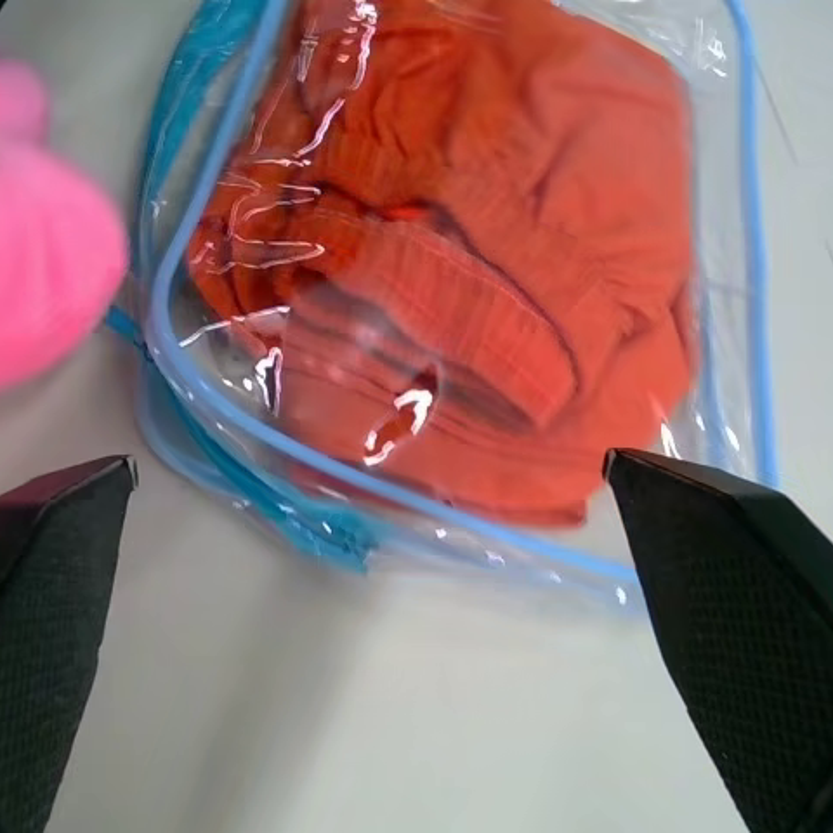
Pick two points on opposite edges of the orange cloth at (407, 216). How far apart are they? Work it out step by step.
Actual size: about 14.8 cm
Endpoints: (239, 147), (687, 331)
Size in the image = sqrt((687 - 239)^2 + (331 - 147)^2) = 484 px
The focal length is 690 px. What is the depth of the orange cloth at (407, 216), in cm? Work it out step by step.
Depth = focal length * actual size / size in the image = 690 * 14.8 / 484 = 21.1 cm
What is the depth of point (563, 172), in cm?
21.2
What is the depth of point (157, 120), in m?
0.20
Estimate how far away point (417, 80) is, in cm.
21.3
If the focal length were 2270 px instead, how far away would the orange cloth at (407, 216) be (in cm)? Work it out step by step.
Depth = focal length * actual size / size in the image = 2270 * 14.8 / 484 = 69.4 cm
